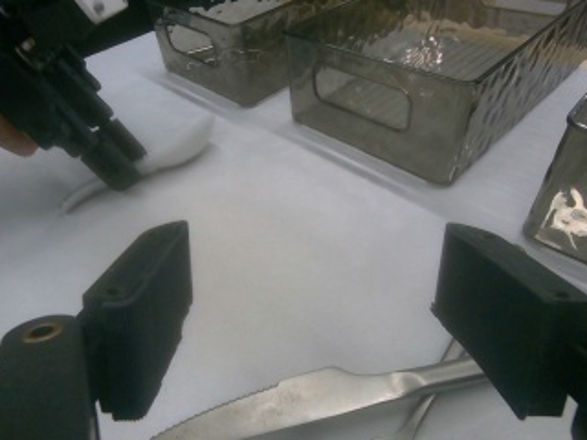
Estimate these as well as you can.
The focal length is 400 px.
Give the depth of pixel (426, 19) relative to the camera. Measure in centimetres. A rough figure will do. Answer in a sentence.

Pixel (426, 19) sits 43cm from the camera.

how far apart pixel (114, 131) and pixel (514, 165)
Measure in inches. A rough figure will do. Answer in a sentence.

Measured point to point, pixel (114, 131) and pixel (514, 165) are 12in apart.

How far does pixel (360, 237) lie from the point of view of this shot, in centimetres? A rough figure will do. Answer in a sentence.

From the viewpoint of this photo, pixel (360, 237) is 25cm away.

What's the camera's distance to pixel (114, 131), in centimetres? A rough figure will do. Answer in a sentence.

Pixel (114, 131) appears at a camera distance of 30cm.

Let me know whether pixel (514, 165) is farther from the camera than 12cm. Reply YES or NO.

YES

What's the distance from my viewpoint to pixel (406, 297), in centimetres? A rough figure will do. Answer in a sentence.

The distance from the camera to pixel (406, 297) is 22cm.

